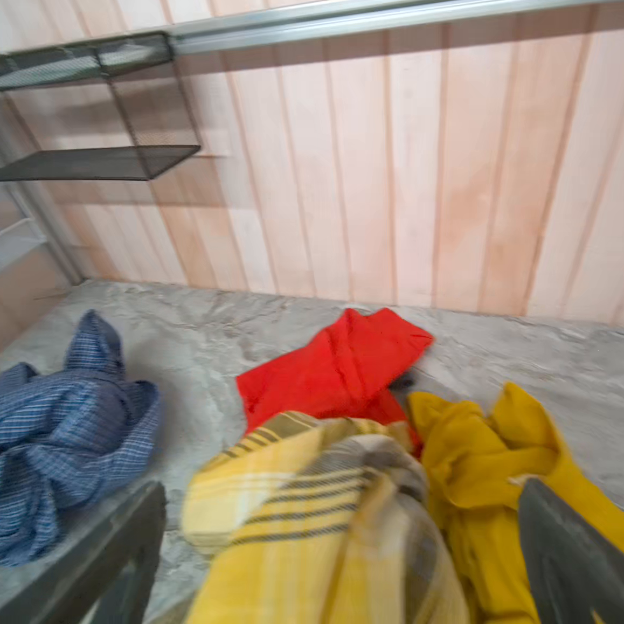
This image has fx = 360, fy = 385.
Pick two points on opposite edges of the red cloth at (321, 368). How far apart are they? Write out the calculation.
True size ≈ 22.1 cm
Edge pixels: (243, 373), (412, 364)
Size in the image = sqrt((412 - 243)^2 + (373 - 364)^2) = 169 px
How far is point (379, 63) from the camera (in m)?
0.435
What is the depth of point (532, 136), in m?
0.431
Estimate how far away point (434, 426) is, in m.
0.387
